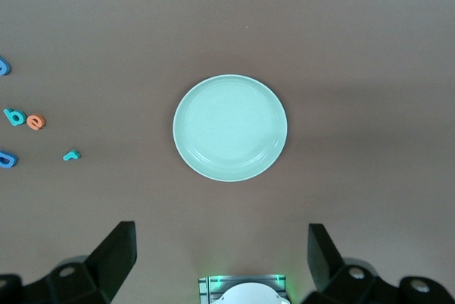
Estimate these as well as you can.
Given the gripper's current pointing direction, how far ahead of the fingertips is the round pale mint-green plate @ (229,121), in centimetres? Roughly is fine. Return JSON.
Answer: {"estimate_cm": 37}
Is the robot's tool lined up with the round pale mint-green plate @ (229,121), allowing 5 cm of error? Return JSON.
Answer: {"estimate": true}
